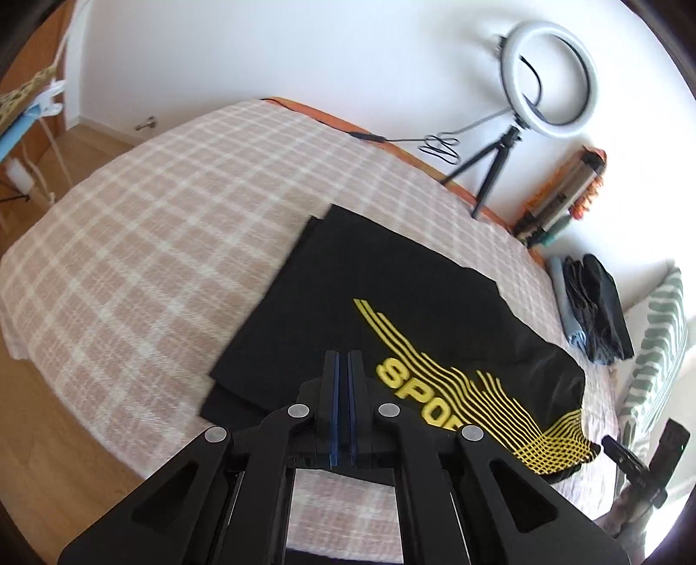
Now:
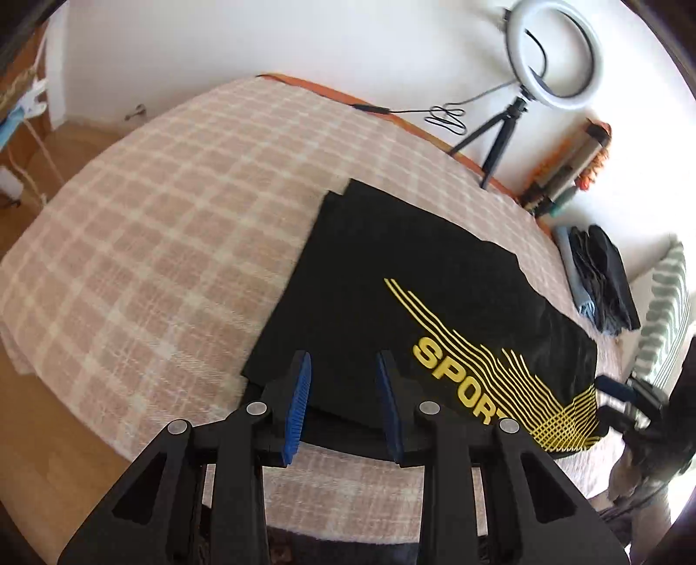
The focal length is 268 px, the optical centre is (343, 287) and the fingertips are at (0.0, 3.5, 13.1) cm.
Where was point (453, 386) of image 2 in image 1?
[418, 406]
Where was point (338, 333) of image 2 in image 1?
[302, 348]
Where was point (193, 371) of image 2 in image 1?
[167, 371]
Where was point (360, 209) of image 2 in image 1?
[338, 234]
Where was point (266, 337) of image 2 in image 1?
[234, 346]
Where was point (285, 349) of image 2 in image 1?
[251, 358]
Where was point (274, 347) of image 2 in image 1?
[240, 356]
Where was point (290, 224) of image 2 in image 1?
[272, 245]
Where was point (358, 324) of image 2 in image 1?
[324, 341]
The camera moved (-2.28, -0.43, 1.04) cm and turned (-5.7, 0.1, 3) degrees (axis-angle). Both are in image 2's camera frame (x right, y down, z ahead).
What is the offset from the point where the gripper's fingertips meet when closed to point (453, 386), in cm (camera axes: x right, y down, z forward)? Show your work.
In image 1: (418, 406)
Lens distortion: too large to triangulate
Estimated depth ≈ 18.4 cm
Right of the camera ≈ 8.5 cm
Down from the camera ≈ 7.6 cm
Offset = (right, down, depth) − fingertips = (8.5, 7.6, 18.4) − (0.0, 3.5, 13.1) = (8.5, 4.1, 5.3) cm
Between the fingers? no
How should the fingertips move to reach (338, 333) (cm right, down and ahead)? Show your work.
In image 1: (302, 348)
Lens distortion: small
With the camera's turn undone = (302, 348) rotated by (5.7, -0.1, -3) degrees = (305, 323)
Shift in x = 305 − 338 = -33 px
Pixels from centre = 305 − 343 = -38 px
Depth = (focal length × move right − pixels from centre × move ahead) ÷ shift = (268 × (-2.28) − (-38) × 1.04) ÷ (-33) = (-611.04 − (-39.52)) ÷ (-33) = -571.52 ÷ (-33) = 17.3 cm
Right of the camera = (x − centre x) × depth ÷ focal length = (338 − 343) × 17.3 ÷ 268 = -0.3 cm
Down from the camera = (y − centre y) × depth ÷ focal length = (333 − 287) × 17.3 ÷ 268 = 3.0 cm
Offset = (right, down, depth) − fingertips = (-0.3, 3.0, 17.3) − (0.0, 3.5, 13.1) = (-0.3, -0.5, 4.2) cm
Between the fingers? no
